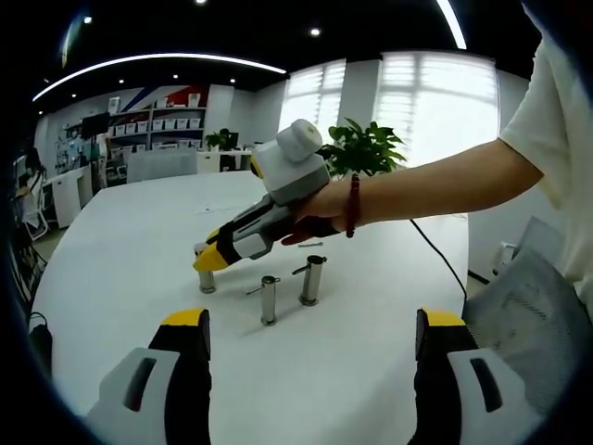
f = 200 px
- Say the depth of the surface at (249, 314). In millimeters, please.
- Its depth is about 204 mm.
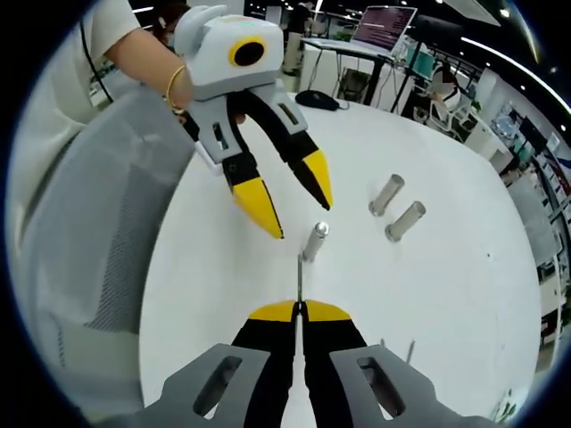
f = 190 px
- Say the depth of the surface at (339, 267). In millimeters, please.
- Its depth is about 200 mm.
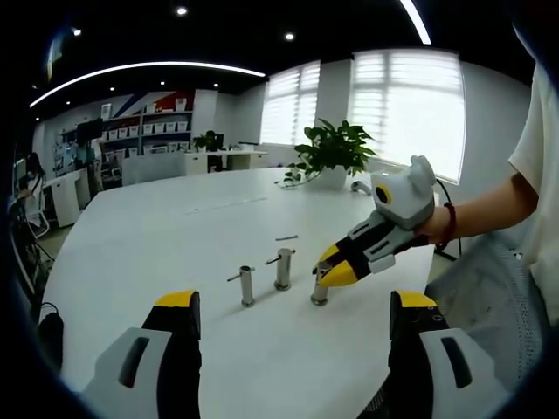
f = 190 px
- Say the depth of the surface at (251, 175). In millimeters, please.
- Its depth is about 1070 mm.
